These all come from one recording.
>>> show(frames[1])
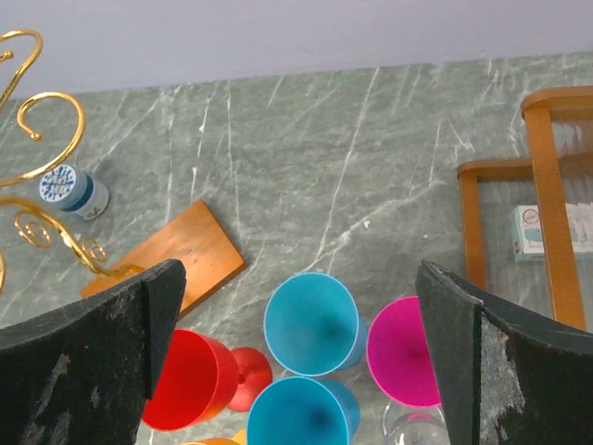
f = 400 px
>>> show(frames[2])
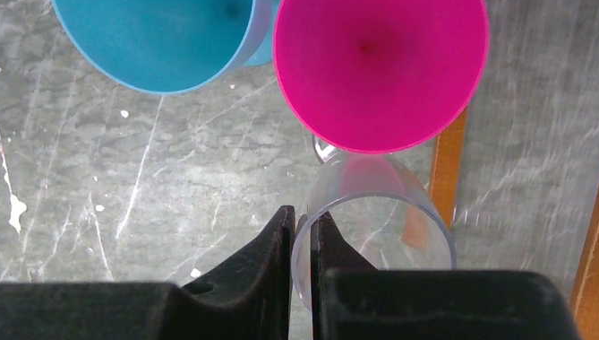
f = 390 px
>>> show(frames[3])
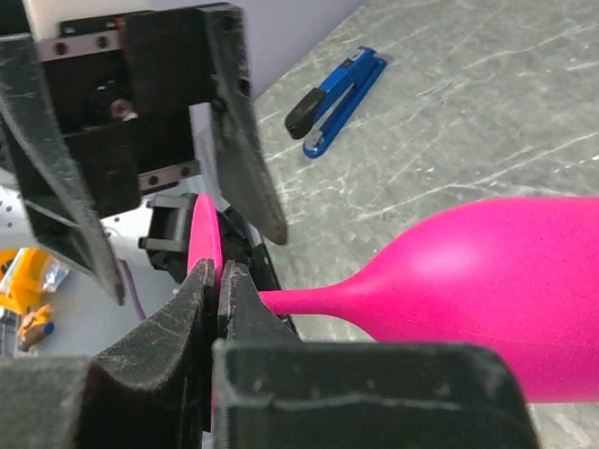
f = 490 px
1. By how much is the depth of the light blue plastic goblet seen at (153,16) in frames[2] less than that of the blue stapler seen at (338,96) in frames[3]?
41.4 centimeters.
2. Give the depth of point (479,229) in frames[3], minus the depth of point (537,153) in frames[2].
-13.4 centimeters.
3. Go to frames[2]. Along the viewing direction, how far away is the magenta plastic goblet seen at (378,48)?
19.4 centimeters.
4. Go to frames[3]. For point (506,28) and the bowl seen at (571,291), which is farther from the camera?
Point (506,28).
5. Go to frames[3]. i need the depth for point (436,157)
53.2 centimeters.
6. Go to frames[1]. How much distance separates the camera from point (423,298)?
13.7 centimeters.
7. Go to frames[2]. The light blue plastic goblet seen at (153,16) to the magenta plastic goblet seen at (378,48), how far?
11.3 centimeters.
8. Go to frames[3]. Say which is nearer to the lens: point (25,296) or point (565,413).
Point (565,413).
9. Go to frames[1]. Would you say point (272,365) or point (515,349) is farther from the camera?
Point (272,365).
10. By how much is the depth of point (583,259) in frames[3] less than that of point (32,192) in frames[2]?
19.7 centimeters.
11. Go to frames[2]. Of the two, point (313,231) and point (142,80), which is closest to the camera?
Point (313,231).
